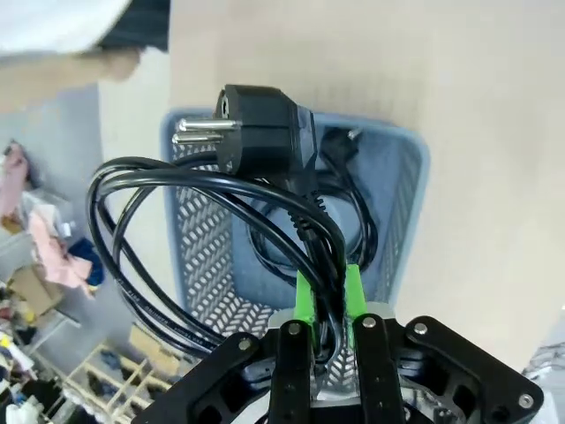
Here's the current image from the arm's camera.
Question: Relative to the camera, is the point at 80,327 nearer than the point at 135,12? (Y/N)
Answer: N

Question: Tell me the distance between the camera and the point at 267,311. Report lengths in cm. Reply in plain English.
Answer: 45.6cm or so.

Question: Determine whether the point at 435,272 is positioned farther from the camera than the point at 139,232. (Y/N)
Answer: N

